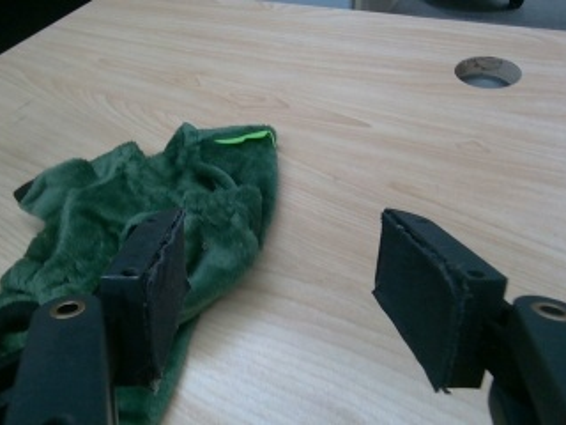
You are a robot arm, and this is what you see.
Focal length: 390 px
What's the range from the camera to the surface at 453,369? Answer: approximately 3.0 inches
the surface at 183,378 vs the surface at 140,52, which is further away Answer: the surface at 140,52
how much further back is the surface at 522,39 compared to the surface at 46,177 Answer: approximately 4.7 inches
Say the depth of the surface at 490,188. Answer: approximately 10.1 inches
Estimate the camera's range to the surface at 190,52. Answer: approximately 16.4 inches
